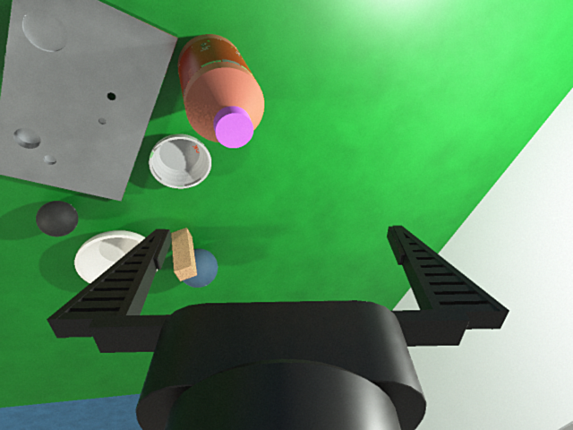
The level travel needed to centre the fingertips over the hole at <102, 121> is 13.0 cm.
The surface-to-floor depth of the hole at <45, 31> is 0.3 cm.
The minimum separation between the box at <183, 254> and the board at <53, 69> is 9.0 cm.
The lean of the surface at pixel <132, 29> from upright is 90 deg.
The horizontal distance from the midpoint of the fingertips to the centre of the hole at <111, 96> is 10.7 cm.
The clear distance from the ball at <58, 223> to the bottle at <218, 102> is 19.5 cm.
